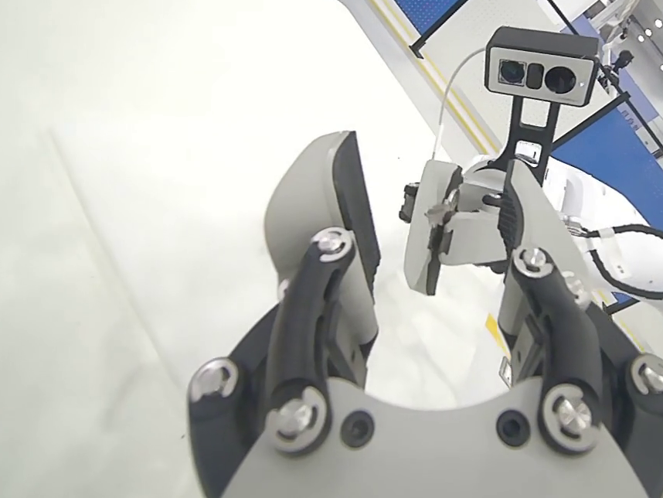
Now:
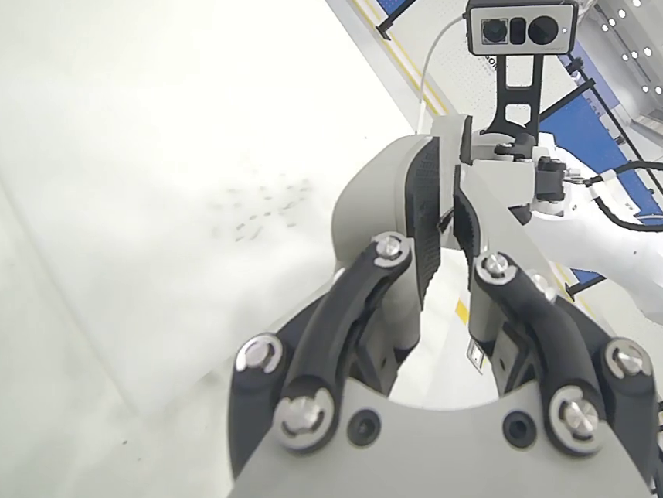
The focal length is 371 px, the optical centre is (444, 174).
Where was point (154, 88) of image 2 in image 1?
[210, 119]
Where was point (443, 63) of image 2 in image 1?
[475, 79]
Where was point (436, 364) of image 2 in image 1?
[464, 379]
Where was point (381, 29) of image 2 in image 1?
[414, 48]
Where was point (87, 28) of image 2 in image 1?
[154, 68]
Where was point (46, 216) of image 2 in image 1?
[121, 234]
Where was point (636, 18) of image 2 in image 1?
out of view
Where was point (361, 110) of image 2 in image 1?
[393, 132]
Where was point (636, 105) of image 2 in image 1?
out of view
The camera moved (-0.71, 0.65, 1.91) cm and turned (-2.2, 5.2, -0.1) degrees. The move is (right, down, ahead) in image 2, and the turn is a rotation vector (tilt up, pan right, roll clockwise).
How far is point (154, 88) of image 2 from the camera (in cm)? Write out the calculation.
Same point in image 1: (210, 119)
Lens distortion: too large to triangulate
Depth by eye ≈ 27.7 cm
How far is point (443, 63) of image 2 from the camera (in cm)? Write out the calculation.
Same point in image 1: (475, 79)
Lens distortion: small
Corrected for the turn = (475, 79) rotated by (2.2, -5.2, 0.1) degrees = (442, 64)
Disparity in x = 442 − 443 = -1 px, too small to triangulate
Depth by eye ≈ 317.3 cm
